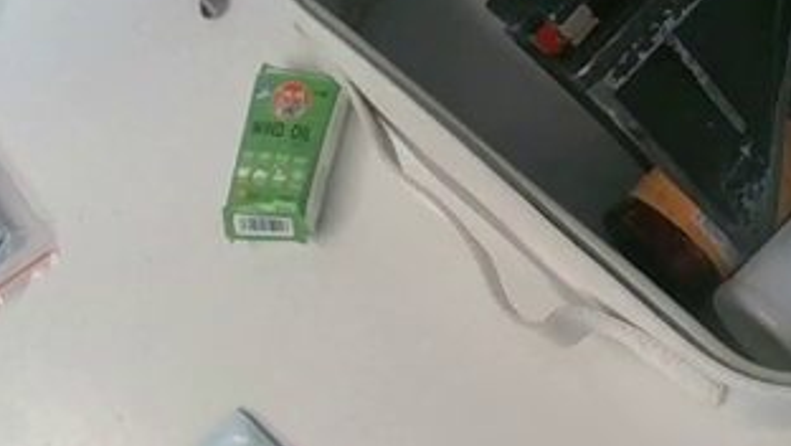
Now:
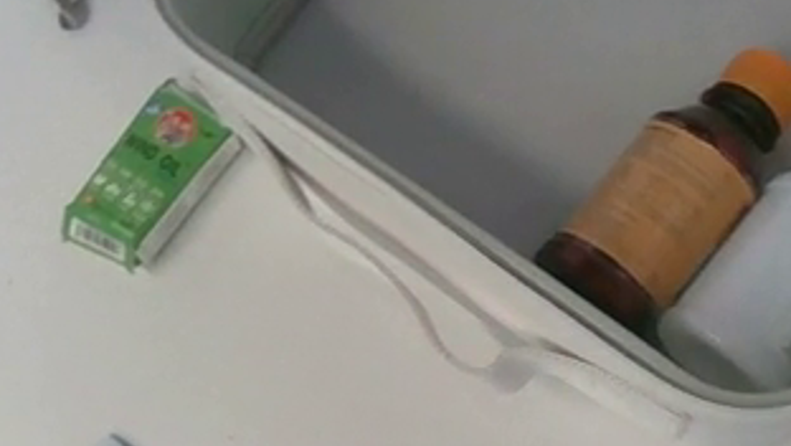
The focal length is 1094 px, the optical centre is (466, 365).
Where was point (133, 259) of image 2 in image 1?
[259, 234]
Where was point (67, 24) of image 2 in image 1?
[208, 12]
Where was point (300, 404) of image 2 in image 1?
[416, 387]
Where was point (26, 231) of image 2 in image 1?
[165, 211]
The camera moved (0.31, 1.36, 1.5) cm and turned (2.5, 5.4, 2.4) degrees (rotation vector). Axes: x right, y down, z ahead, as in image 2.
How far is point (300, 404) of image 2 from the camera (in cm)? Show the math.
Match in image 1: (416, 387)
Lens distortion: small
Corrected for the turn = (416, 387) rotated by (-2.5, -5.4, -2.4) degrees = (314, 440)
Parallax in y = 440 - 404 = 36 px
Pixels from centre = 440 - 365 = 75 px
Depth = (focal length * move down - pixels from centre * move ahead) / parallax = (1094 * 1.36 - 75 * 1.5) / 36 = (1487.84 - 112.5) / 36 = 1375.34 / 36 = 38.2 cm
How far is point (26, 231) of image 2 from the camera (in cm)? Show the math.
Match in image 1: (165, 211)
Lens distortion: small
Corrected for the turn = (165, 211) rotated by (-2.5, -5.4, -2.4) degrees = (47, 271)
Parallax in y = 271 - 231 = 40 px
Pixels from centre = 271 - 365 = -94 px
Depth = (focal length * move down - pixels from centre * move ahead) / parallax = (1094 * 1.36 - (-94) * 1.5) / 40 = (1487.84 - (-141)) / 40 = 1628.84 / 40 = 40.7 cm
